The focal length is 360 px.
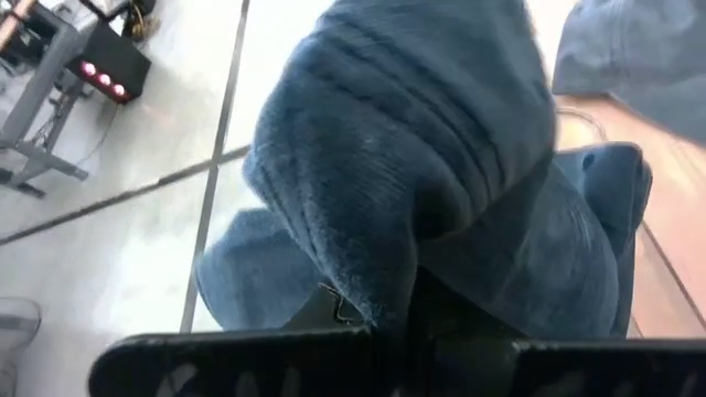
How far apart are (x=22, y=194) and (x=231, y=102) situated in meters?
2.419

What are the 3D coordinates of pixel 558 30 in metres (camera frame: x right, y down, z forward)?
(0.234, -0.198, 0.408)

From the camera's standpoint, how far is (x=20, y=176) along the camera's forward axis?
108.34 inches

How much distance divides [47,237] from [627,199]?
3427 mm

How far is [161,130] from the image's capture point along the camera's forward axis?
2.620 m

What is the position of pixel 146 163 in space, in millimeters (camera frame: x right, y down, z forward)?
(-1475, -269, 2495)

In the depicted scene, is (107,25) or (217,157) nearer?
(217,157)

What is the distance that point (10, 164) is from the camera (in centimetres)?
271.4

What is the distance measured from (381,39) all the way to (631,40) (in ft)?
1.102

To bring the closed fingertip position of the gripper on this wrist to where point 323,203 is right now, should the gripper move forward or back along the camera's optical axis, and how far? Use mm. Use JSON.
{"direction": "back", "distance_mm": 33}

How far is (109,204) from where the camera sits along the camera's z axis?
2.443 meters

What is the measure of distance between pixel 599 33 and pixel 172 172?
2.421 metres

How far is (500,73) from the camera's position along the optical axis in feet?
0.281

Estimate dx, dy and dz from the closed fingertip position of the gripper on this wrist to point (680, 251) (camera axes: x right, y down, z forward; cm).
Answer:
(23.7, 1.9, 16.0)

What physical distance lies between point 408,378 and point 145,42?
14.749 ft

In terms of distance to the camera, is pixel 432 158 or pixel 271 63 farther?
pixel 271 63

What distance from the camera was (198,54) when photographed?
2.943 metres

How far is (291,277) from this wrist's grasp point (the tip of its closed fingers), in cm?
3.7

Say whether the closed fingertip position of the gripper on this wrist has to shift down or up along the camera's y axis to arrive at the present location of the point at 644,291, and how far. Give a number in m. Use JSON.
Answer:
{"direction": "down", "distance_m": 0.049}

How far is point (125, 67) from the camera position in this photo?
10.084 ft

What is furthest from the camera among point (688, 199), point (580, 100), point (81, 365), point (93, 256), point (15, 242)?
point (15, 242)

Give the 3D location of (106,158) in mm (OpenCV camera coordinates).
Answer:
(-1990, -349, 2822)

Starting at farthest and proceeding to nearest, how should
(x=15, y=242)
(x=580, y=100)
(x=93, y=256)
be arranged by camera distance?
(x=15, y=242)
(x=93, y=256)
(x=580, y=100)

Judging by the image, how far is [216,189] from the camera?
1.993 m

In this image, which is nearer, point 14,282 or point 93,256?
point 93,256

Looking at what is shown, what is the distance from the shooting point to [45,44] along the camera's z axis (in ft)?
9.601

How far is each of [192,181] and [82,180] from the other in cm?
141.5
